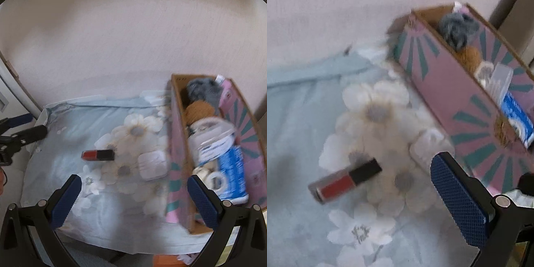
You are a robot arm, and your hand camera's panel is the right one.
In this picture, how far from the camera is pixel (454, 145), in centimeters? about 36.7 cm
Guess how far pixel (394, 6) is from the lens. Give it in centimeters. about 31.8 cm
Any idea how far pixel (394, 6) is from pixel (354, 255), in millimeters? about 366 mm
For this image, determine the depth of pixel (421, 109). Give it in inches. about 14.9 in
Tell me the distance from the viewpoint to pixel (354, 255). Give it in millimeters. about 268 mm
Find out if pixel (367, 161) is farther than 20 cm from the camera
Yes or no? yes
